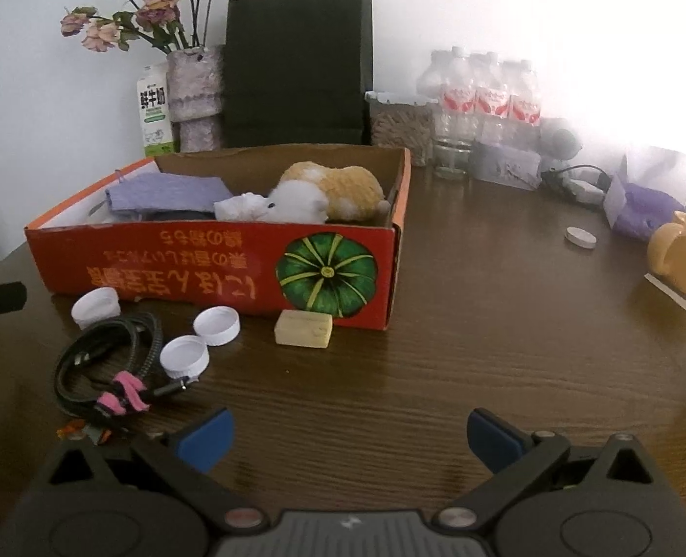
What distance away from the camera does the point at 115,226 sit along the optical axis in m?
0.216

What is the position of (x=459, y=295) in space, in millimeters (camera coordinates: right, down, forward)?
(89, 12, 270)

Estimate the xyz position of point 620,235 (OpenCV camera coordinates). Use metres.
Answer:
(0.391, -0.076, 0.407)

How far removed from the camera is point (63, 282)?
262 millimetres

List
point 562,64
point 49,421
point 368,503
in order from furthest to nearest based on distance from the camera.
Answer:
point 562,64, point 49,421, point 368,503

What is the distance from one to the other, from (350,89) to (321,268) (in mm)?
452

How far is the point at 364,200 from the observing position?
1.139 ft

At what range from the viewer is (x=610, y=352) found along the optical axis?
211mm

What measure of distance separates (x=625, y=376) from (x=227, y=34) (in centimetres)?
74.0

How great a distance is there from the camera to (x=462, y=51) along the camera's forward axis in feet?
1.745

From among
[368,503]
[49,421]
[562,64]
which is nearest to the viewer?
[368,503]

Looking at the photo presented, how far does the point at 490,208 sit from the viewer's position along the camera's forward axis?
0.445 meters

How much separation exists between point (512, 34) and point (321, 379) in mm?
691

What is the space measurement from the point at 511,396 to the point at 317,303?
13.0cm

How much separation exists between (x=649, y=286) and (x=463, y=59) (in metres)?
0.488

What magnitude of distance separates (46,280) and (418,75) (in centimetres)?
67.0

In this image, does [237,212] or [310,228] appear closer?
[310,228]

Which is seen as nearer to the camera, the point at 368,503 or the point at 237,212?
the point at 368,503

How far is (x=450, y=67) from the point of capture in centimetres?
56.6

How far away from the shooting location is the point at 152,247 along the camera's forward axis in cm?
22.1

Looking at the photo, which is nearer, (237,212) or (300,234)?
(300,234)

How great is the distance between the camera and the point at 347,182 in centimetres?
34.3

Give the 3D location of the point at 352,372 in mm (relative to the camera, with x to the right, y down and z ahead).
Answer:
(5, 53, 202)
